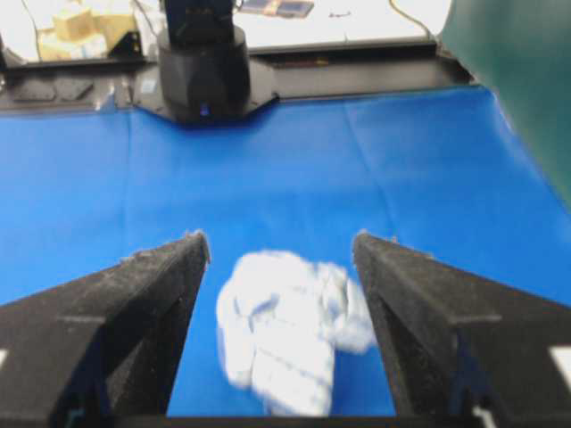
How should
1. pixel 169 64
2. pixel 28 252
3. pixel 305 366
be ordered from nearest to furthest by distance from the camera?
pixel 305 366
pixel 28 252
pixel 169 64

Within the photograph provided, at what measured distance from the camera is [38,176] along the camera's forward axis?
2.297ft

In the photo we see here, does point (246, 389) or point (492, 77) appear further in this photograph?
point (492, 77)

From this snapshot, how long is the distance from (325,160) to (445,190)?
0.500 feet

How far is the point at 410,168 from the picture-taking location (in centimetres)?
71.7

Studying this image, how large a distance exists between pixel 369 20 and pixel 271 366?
3.368 ft

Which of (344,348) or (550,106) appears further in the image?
(550,106)

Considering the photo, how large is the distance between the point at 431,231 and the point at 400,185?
0.287 ft

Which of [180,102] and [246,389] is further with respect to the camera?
[180,102]

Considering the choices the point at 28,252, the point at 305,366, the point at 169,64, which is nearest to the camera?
the point at 305,366

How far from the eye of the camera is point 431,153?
74.4 cm

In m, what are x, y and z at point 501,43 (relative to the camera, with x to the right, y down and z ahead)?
(0.321, -0.265, 0.848)

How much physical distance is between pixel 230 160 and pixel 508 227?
337mm

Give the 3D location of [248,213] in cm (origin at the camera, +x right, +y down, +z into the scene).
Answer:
(-3.8, -1.1, 64.4)

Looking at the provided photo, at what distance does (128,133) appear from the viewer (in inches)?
30.77

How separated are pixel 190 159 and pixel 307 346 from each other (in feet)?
1.24

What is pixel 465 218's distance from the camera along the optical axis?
0.64 meters

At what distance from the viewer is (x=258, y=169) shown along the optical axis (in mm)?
715

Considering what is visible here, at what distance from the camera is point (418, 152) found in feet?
2.45

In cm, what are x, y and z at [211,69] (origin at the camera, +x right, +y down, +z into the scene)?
(-9.6, -21.1, 78.9)

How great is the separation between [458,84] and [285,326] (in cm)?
63.3

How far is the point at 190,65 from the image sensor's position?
2.562ft

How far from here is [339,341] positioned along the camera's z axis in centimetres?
44.6
